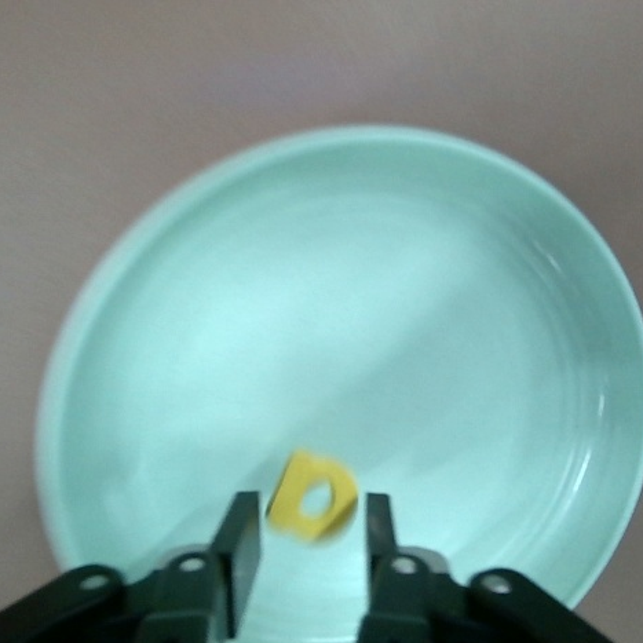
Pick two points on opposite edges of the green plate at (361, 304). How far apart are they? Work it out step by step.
Real size ≈ 20.9 cm
Edges: (38, 465), (642, 321)
Apparent size = √((642 − 38)² + (465 − 321)²) = 621 px
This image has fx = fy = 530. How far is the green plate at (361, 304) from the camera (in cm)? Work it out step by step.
Distance from the camera = focal length × real size / apparent size = 530 × 20.9 / 621 = 17.8 cm
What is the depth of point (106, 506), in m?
0.17
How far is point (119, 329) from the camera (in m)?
0.16
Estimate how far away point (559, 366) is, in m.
0.20
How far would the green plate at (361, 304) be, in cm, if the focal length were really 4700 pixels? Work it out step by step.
Distance from the camera = focal length × real size / apparent size = 4700 × 20.9 / 621 = 158.2 cm
